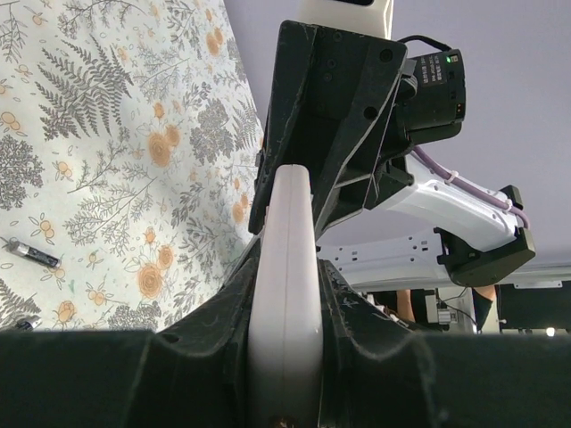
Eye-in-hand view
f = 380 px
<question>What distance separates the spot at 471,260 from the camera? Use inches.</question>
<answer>approximately 19.1 inches</answer>
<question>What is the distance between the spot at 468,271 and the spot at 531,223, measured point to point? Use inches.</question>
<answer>approximately 17.8 inches</answer>
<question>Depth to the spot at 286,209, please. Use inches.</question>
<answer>approximately 5.3 inches</answer>
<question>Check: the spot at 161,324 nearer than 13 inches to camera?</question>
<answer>nope</answer>
